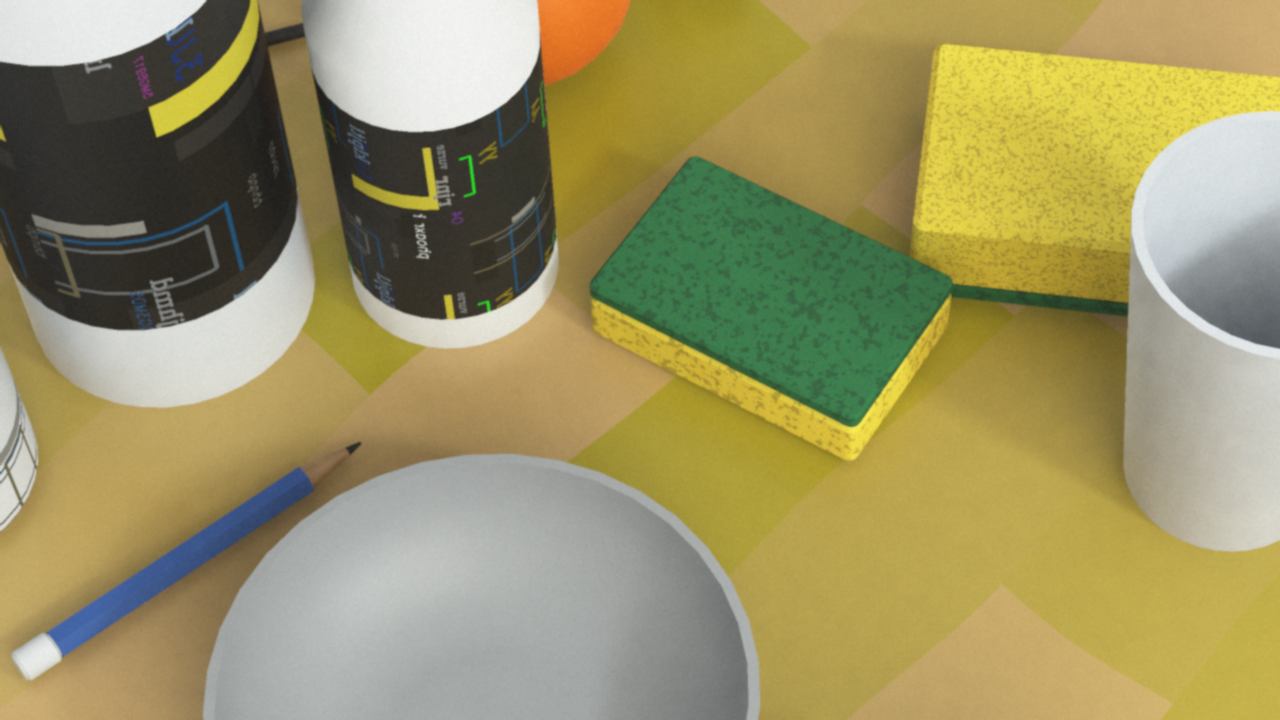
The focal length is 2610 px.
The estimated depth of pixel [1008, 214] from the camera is 77 cm.
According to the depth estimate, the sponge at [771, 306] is 77 cm from the camera.
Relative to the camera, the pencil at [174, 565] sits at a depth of 74 cm.
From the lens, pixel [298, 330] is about 80 cm away.
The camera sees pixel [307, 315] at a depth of 80 cm.
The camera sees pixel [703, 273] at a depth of 78 cm.
